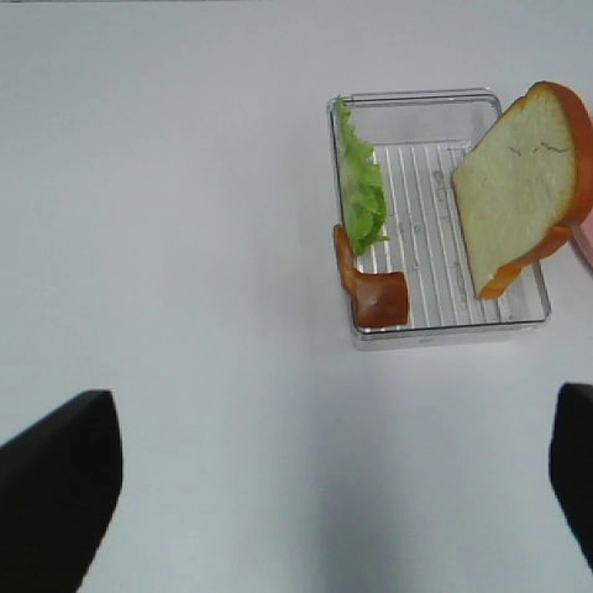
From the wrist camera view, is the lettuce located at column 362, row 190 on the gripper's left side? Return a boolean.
false

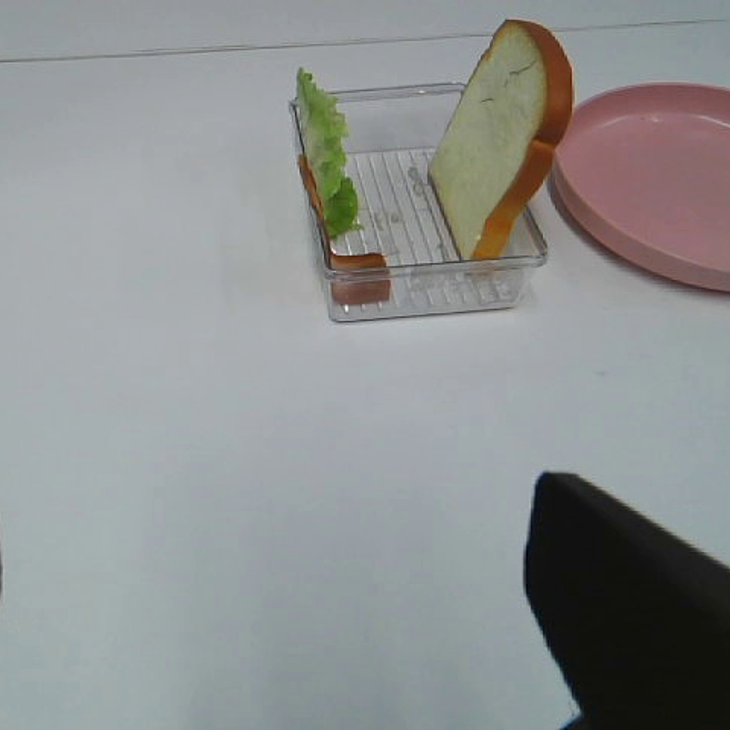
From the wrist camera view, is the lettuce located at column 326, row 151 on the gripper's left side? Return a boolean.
false

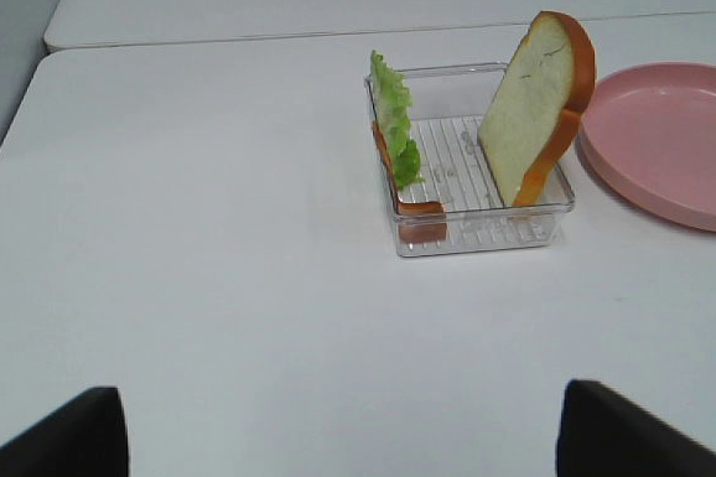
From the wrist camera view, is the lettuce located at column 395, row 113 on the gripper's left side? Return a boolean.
false

